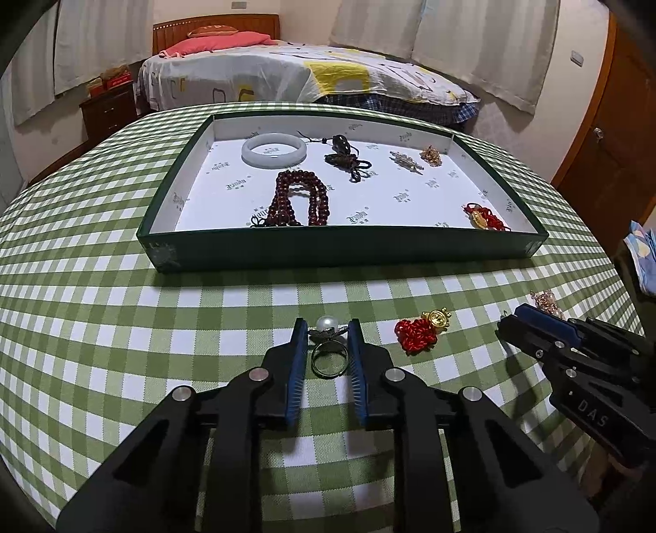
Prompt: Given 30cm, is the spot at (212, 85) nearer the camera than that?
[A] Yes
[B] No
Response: [B]

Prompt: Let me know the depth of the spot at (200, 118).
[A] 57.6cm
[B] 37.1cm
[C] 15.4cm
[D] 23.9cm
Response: [B]

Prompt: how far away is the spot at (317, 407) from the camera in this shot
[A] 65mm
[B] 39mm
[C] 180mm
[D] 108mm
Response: [D]

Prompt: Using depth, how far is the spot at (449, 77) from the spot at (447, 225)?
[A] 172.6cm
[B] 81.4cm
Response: [A]

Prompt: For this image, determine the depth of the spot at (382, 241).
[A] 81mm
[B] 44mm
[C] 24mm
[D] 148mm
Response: [D]

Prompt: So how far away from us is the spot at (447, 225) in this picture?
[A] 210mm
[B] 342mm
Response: [A]

